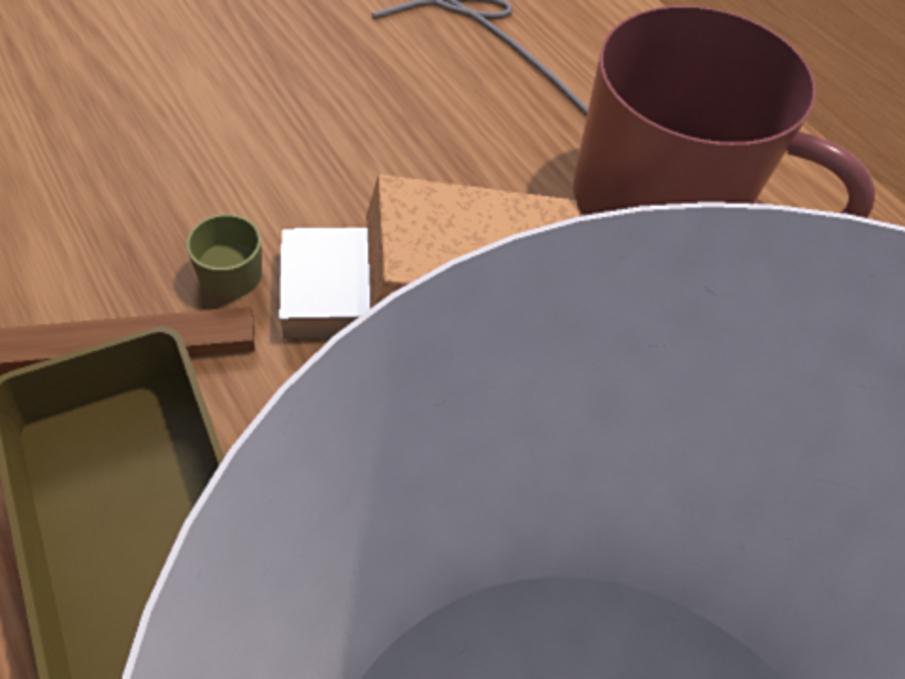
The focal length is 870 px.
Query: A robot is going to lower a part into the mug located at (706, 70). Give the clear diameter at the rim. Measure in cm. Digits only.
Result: 9
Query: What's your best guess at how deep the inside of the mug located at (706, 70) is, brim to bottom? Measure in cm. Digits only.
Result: 7
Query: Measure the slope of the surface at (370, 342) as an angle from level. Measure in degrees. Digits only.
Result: 88
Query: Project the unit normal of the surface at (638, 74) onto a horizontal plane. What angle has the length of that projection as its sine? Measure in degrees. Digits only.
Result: 87
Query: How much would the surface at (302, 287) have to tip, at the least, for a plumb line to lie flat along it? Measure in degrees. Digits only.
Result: 90
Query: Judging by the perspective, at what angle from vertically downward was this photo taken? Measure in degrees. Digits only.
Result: 35
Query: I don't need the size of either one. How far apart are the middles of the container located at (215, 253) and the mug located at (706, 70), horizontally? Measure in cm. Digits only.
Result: 21
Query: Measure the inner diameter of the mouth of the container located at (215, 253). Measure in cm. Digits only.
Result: 3
